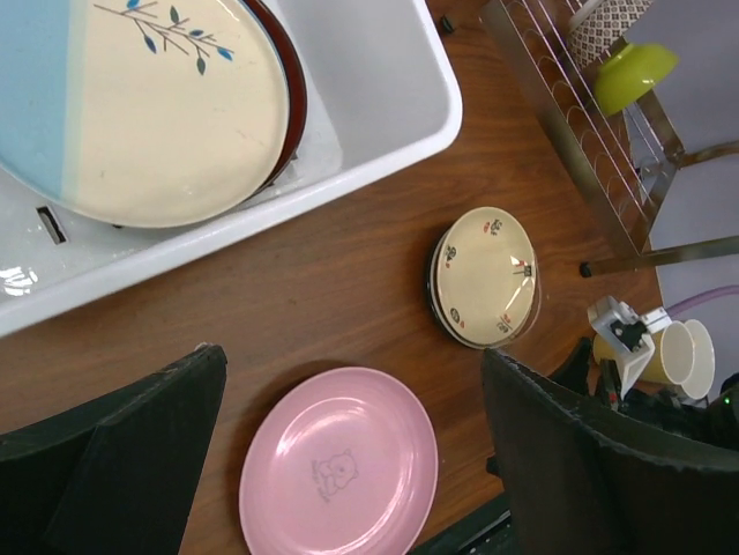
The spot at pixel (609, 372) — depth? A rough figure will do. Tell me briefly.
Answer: About 381 mm.
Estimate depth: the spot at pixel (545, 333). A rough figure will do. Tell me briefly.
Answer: About 597 mm.
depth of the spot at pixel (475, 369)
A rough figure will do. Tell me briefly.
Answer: It's 530 mm away.
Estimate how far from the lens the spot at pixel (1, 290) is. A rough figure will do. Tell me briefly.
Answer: Approximately 298 mm.
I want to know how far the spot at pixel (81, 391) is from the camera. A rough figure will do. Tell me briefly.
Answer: 335 mm from the camera.
